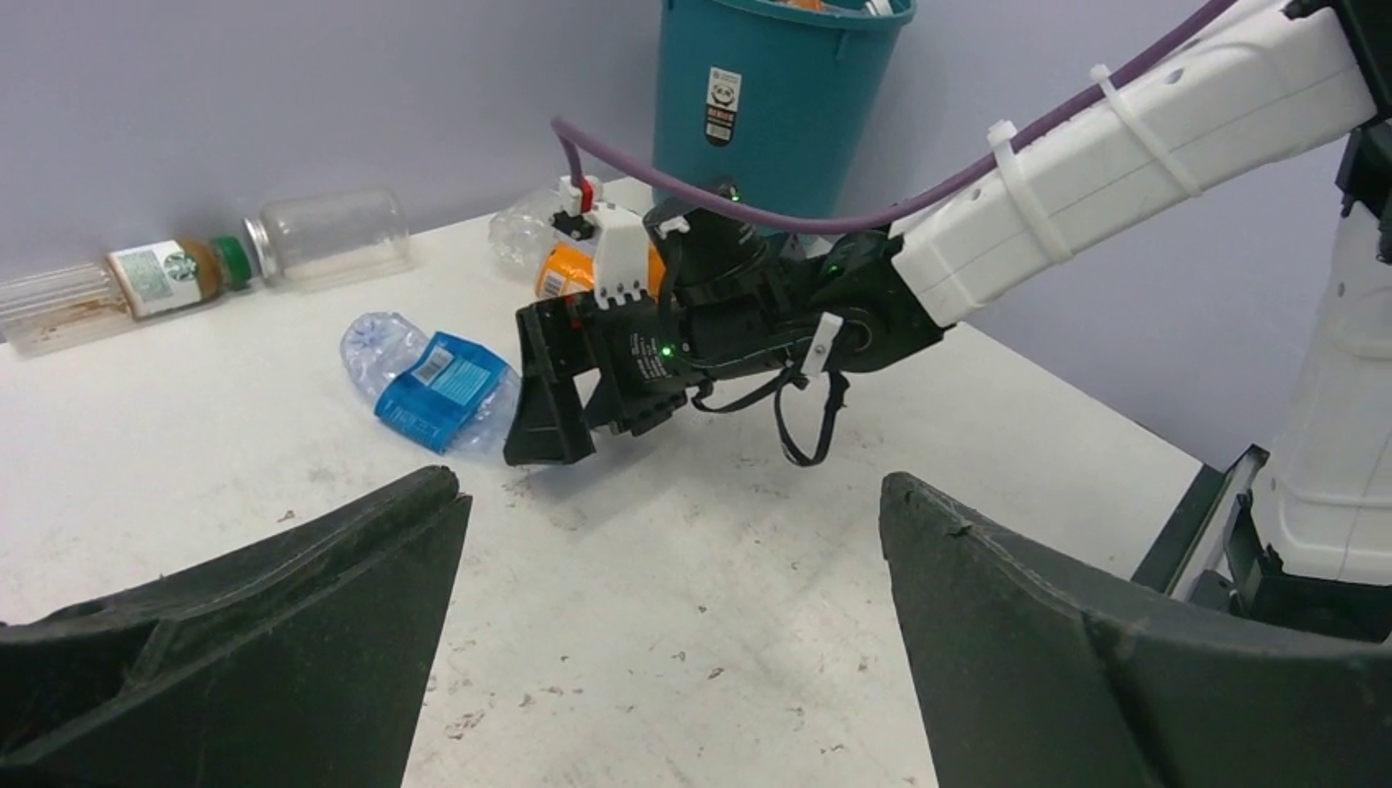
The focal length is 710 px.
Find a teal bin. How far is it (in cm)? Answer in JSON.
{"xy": [770, 66], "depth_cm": 60.9}
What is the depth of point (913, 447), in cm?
61.4
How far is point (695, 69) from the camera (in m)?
0.639
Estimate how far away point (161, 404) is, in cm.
51.9
